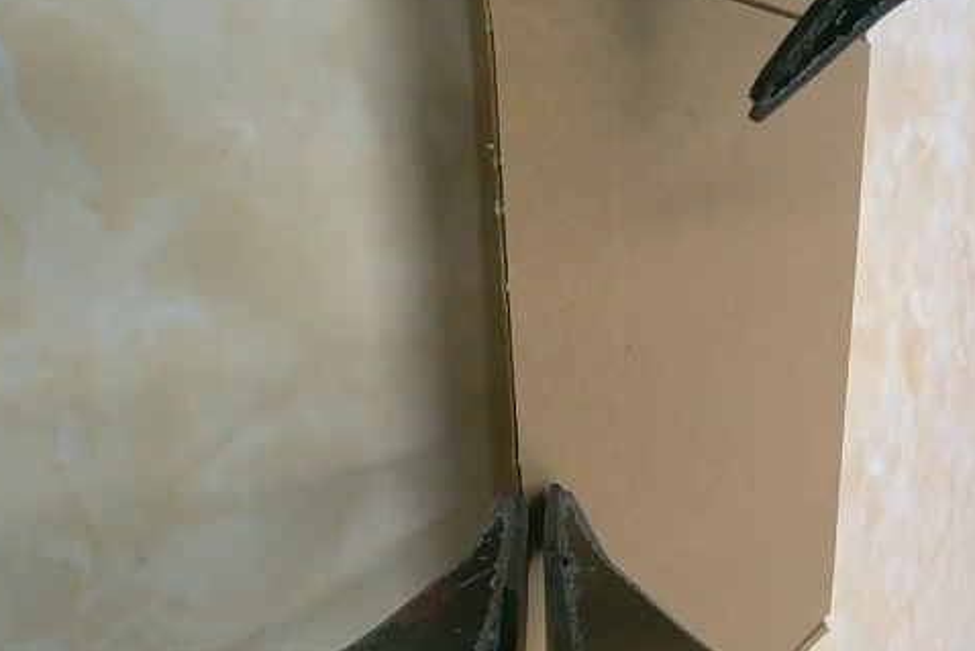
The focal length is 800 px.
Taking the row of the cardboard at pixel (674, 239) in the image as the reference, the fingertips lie below it.
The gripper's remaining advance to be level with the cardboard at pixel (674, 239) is 7.8 cm.
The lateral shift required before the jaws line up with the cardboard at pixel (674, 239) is 3.3 cm right.
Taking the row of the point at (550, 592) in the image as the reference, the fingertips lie above it.
